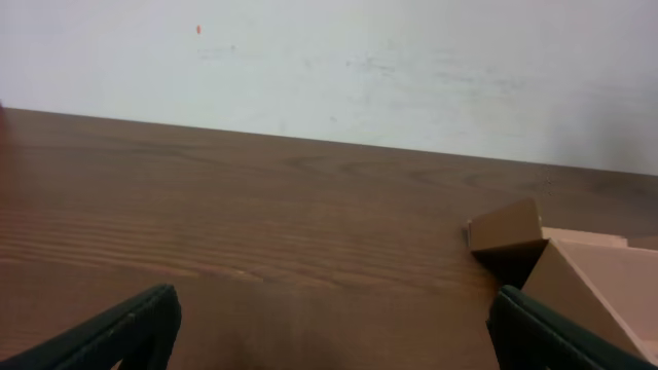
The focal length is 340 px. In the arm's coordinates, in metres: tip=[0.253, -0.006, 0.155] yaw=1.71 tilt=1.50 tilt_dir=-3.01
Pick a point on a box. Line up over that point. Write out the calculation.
Box: pixel (574, 273)
Spot straight below the gripper: below the picture
Gap right in the picture ~ 0.175 m
Gap up in the picture ~ 0.100 m
Picture right, in the arm's axes = (cos(yaw), sin(yaw)) = (cos(1.71), sin(1.71)) = (-0.139, 0.990)
Picture up, in the arm's axes = (-sin(yaw), cos(yaw)) = (-0.990, -0.139)
Move = gap right * picture right + gap up * picture up = 0.175 * (-0.139, 0.990) + 0.100 * (-0.990, -0.139) = (-0.123, 0.159) m
Target = tip + move = (0.253, -0.006) + (-0.123, 0.159) = (0.130, 0.153) m
Length of the move = sqrt((-0.123)**2 + 0.159**2) = 0.201 m
Lined up before moving (within 0.02 m)? 0.201 >= 0.02, so no
